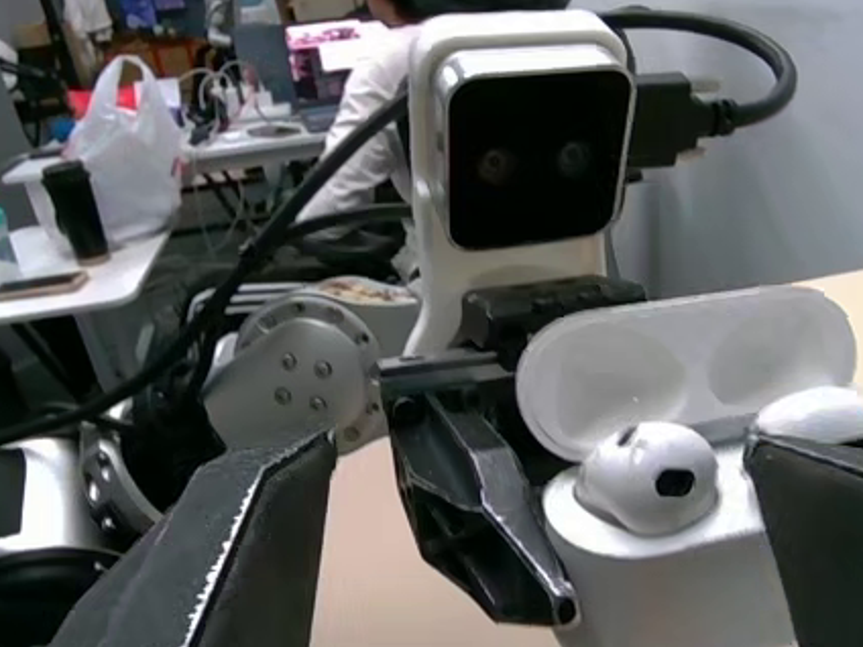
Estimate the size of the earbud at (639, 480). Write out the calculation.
True size ~ 2.2 cm
Edge pixels: (577, 480), (715, 480)
Size in pixels = 715 - 577 = 138 px
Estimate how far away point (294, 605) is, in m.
0.08
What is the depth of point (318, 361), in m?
0.26
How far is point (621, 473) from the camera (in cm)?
11.8
